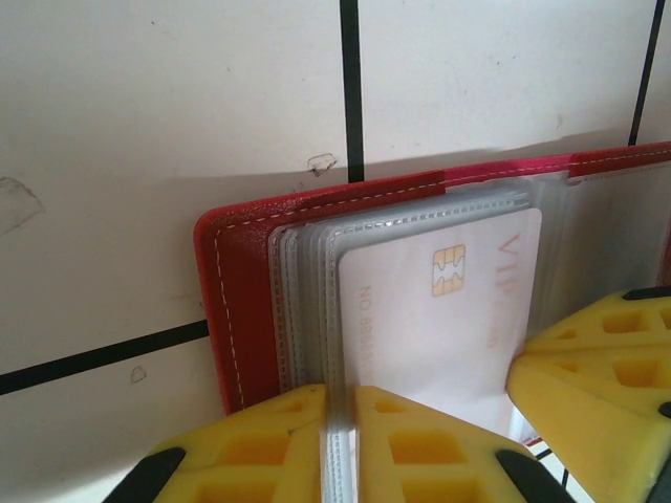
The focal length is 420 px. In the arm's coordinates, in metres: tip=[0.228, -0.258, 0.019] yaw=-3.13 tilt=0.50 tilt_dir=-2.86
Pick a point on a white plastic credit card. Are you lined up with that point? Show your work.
White plastic credit card: at (440, 314)
Spot straight below the gripper: (339, 404)
Gap right in the image ≈ 0.024 m
Gap up in the image ≈ 0.020 m
Image right, in the arm's axes = (cos(yaw), sin(yaw)) = (cos(-3.13), sin(-3.13)) = (-1.000, -0.012)
Image up, in the arm's axes = (-sin(yaw), cos(yaw)) = (0.012, -1.000)
Move = gap right × image right + gap up × image up = 0.024 × (-1.000, -0.012) + 0.020 × (0.012, -1.000) = (-0.024, -0.020) m
Goal = tip + move = (0.228, -0.258) + (-0.024, -0.020) = (0.204, -0.278) m
Distance to move = √((-0.024)² + (-0.020)²) = 0.031 m
Lined up (within 0.02 m)? 0.031 ≥ 0.02, so no
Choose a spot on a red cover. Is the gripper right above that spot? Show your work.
Red cover: at (236, 304)
Spot straight below the gripper: (339, 404)
Gap right in the image ≈ -0.020 m
Gap up in the image ≈ 0.028 m
Image right, in the arm's axes = (cos(yaw), sin(yaw)) = (cos(-3.13), sin(-3.13)) = (-1.000, -0.012)
Image up, in the arm's axes = (-sin(yaw), cos(yaw)) = (0.012, -1.000)
Move = gap right × image right + gap up × image up = -0.020 × (-1.000, -0.012) + 0.028 × (0.012, -1.000) = (0.020, -0.028) m
Goal = tip + move = (0.228, -0.258) + (0.020, -0.028) = (0.248, -0.286) m
Distance to move = √(0.020² + (-0.028)²) = 0.034 m
Lined up (within 0.02 m)? 0.034 ≥ 0.02, so no
